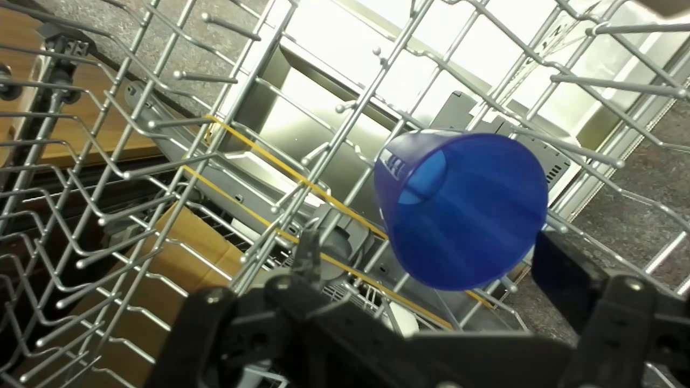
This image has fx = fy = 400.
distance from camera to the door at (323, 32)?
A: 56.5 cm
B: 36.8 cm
A: 56.5 cm
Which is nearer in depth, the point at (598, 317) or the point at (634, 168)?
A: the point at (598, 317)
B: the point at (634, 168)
A: the point at (598, 317)
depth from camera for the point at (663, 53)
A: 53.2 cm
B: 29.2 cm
A: 53.2 cm
